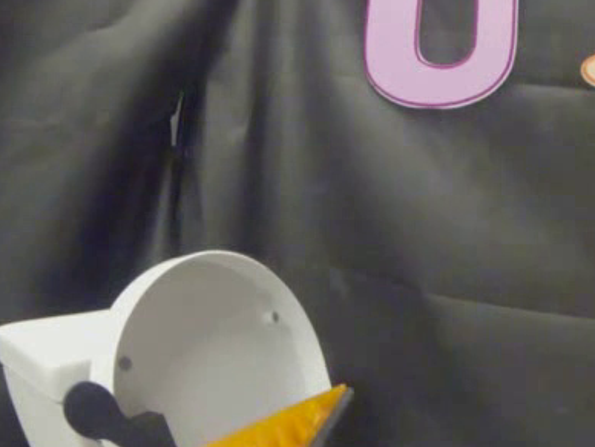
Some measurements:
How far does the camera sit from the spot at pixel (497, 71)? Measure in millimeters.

Its depth is about 647 mm.

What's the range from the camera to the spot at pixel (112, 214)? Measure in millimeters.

762 mm.

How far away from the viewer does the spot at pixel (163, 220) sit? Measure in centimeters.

Around 82.9 cm.

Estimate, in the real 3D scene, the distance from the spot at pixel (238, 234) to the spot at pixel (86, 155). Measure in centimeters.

Straight line: 29.2 cm.

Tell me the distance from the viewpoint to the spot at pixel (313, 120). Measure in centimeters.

81.5 cm from the camera.

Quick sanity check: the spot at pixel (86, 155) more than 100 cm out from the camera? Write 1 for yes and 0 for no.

0

